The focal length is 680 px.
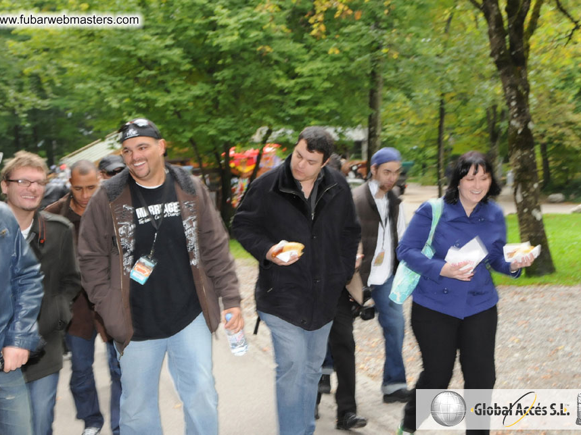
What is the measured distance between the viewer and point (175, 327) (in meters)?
3.75

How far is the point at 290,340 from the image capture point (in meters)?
4.20

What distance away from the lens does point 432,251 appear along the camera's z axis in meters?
4.21

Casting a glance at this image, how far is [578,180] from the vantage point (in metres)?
36.0

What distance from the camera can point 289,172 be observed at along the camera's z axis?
428 centimetres

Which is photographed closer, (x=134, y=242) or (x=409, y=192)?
(x=134, y=242)

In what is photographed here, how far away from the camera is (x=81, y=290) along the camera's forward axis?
499 centimetres

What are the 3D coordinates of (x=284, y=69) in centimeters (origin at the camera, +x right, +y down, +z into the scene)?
(-16, -396, 1823)

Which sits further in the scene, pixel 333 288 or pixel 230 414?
pixel 230 414

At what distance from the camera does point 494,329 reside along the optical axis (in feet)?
13.5

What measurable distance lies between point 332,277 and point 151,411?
135 cm

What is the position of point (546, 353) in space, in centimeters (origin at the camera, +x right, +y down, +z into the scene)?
(263, 140, 706)

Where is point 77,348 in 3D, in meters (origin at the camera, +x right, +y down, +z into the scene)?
(-1.61, 0.99, 5.16)

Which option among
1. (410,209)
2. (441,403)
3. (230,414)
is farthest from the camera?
(410,209)

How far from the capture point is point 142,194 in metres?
3.78

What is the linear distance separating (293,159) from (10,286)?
72.6 inches

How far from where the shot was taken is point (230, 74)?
58.5 ft

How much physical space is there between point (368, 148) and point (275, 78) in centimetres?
383

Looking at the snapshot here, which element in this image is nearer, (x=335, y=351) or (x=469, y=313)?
(x=469, y=313)

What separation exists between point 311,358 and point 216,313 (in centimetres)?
80

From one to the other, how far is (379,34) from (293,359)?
47.8ft

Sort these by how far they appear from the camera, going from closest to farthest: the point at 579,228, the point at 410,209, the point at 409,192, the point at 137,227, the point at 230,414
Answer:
1. the point at 137,227
2. the point at 230,414
3. the point at 579,228
4. the point at 410,209
5. the point at 409,192

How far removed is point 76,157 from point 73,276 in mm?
37266
